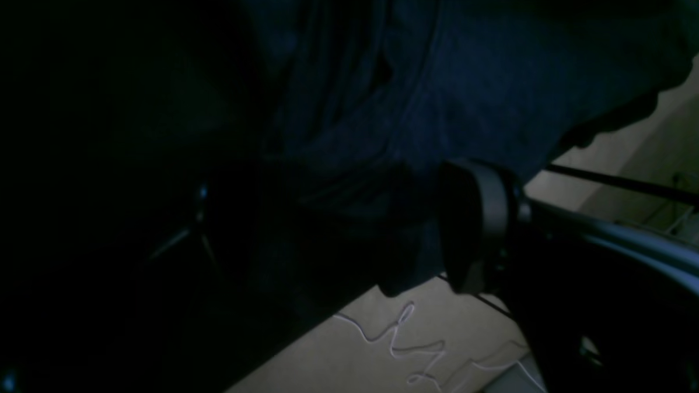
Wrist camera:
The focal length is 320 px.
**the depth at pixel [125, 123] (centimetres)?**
approximately 11.4 centimetres

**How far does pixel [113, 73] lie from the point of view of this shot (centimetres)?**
approximately 10.9 centimetres

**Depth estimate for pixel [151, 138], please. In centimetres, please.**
approximately 11.9 centimetres

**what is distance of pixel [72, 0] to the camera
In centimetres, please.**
approximately 10.1 centimetres

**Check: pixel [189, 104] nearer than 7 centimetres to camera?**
no

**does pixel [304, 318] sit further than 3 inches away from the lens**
yes

